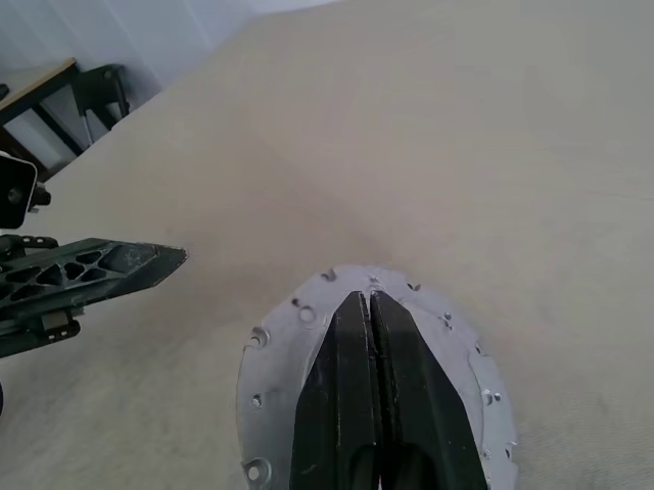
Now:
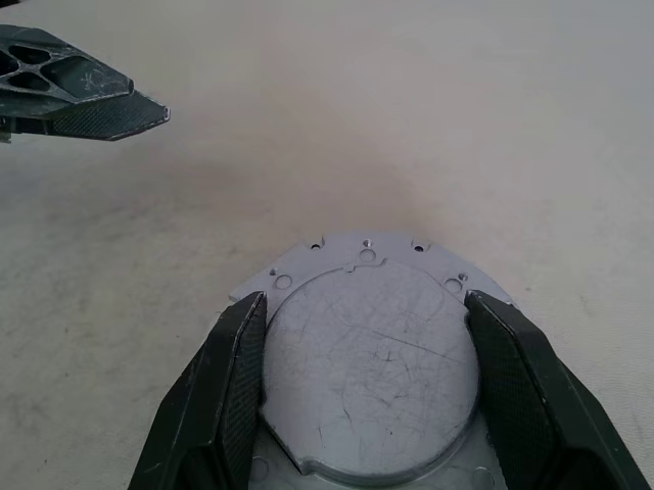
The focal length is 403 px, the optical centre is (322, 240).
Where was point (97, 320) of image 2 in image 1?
[190, 436]
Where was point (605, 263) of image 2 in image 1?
[562, 270]
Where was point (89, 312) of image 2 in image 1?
[183, 432]
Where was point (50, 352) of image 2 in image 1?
[165, 472]
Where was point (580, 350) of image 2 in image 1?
[555, 352]
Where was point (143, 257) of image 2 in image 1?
[209, 375]
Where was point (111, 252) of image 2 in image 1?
[184, 378]
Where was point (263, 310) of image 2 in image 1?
on the gripper
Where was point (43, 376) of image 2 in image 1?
out of view
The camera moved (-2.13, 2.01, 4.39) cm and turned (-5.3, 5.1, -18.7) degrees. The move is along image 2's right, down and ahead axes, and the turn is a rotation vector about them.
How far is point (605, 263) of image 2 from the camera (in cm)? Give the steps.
Match in image 1: (562, 270)
Lens distortion: small
Corrected for the turn = (562, 270) rotated by (5.3, -5.1, 18.7) degrees = (499, 298)
Parallax in x = 499 - 605 = -106 px
Pixels from centre = 499 - 322 = 177 px
Depth = (focal length * move right - pixels from centre * move ahead) / parallax = (403 * (-2.13) - 177 * 4.39) / (-106) = (-858.39 - 777.03) / (-106) = -1635.42 / (-106) = 15.4 cm
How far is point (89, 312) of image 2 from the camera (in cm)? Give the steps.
Match in image 1: (183, 432)
Lens distortion: small
Corrected for the turn = (183, 432) rotated by (5.3, -5.1, 18.7) degrees = (98, 336)
Parallax in y = 336 - 312 = 24 px
Pixels from centre = 336 - 240 = 96 px
Depth = (focal length * move down - pixels from centre * move ahead) / parallax = (403 * 2.01 - 96 * 4.39) / 24 = (810.03 - 421.44) / 24 = 388.59 / 24 = 16.2 cm
